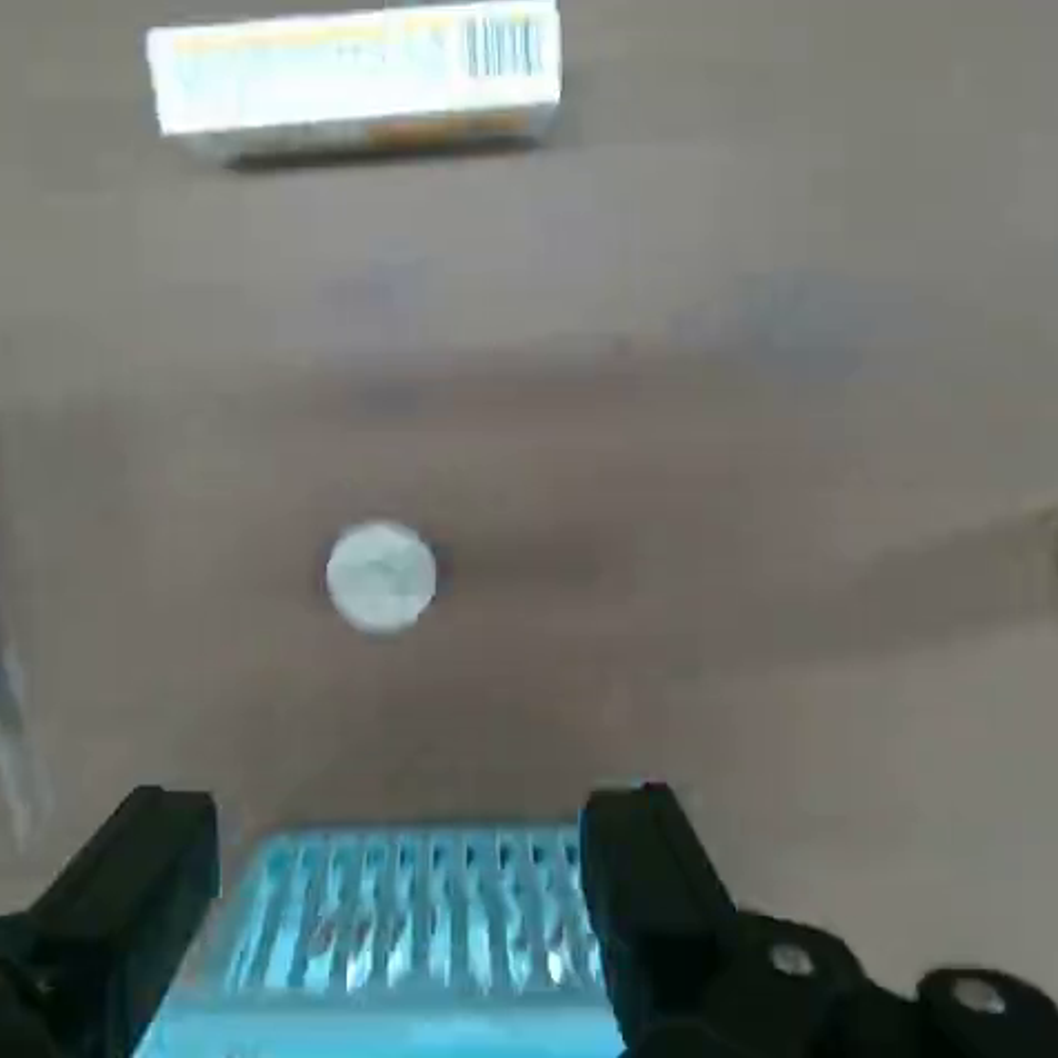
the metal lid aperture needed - 6.1 centimeters
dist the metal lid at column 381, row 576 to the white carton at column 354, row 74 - 24.8 centimeters
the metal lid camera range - 47.5 centimeters
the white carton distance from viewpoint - 32.7 centimeters
